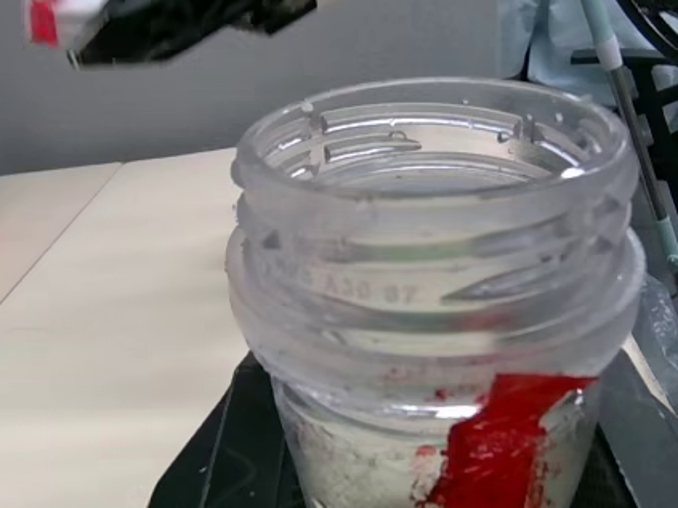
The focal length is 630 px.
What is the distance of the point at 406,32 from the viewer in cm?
58.1

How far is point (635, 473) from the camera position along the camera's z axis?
57 millimetres

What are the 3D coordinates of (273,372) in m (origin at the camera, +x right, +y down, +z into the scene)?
(-0.007, 0.012, 0.063)

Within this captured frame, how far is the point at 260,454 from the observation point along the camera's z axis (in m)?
0.063

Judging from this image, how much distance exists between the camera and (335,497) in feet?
0.205

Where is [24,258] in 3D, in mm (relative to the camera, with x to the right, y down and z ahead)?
(-244, 4, 491)

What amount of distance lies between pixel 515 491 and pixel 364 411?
16 millimetres

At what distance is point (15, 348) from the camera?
0.386 meters

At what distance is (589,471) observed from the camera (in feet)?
0.207

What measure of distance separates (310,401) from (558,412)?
23 millimetres

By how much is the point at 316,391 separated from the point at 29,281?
18.00 inches

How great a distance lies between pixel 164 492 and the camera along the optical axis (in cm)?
6.2

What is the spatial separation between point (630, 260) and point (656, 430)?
1.8 centimetres

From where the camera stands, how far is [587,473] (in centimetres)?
6.3

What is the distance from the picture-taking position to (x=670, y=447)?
0.197 ft

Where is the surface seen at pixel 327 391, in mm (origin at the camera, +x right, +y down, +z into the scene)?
(-1, 13, 59)
